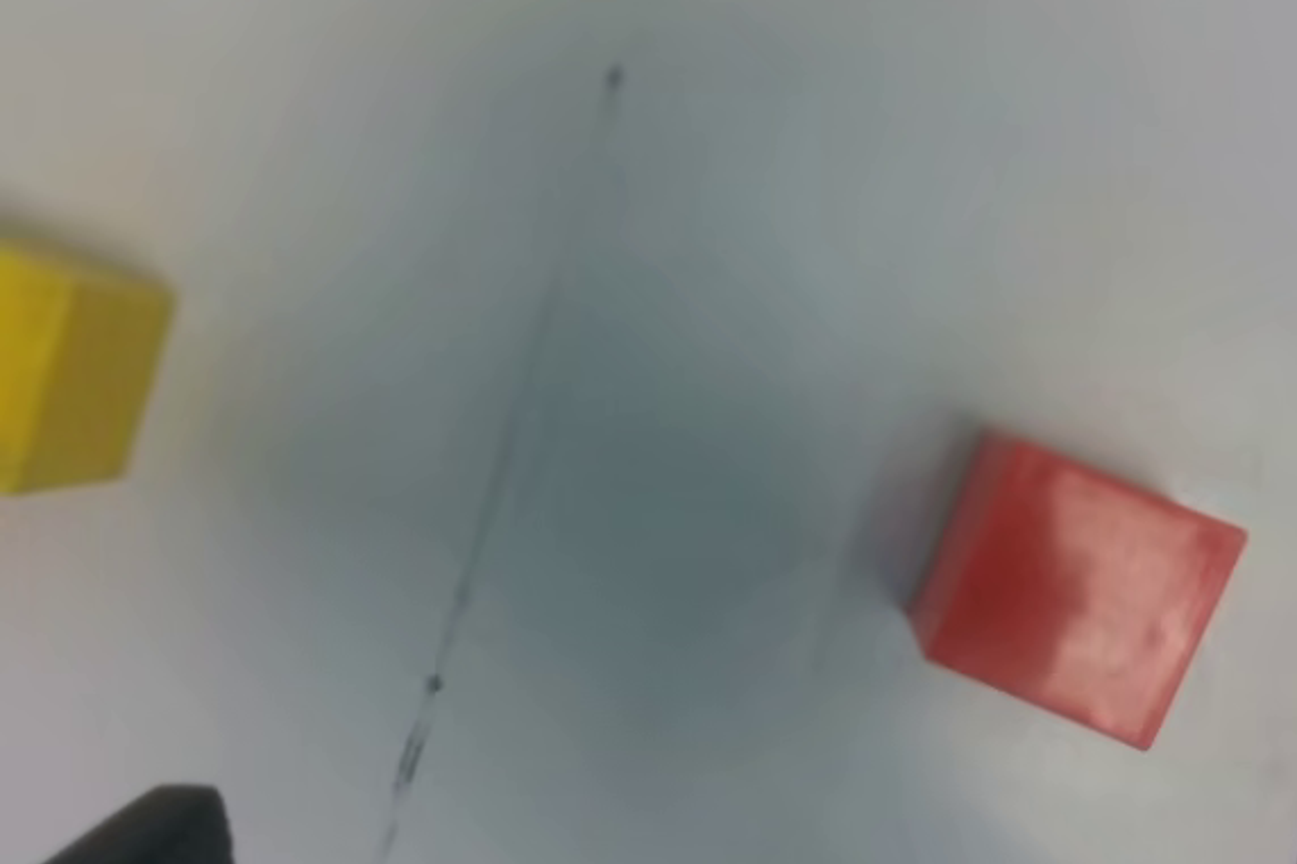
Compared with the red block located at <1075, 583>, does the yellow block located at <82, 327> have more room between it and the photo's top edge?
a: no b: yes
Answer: a: no
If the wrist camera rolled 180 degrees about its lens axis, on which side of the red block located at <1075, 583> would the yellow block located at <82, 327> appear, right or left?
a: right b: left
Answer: a: right
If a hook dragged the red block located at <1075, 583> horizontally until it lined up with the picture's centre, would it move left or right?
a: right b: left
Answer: b: left
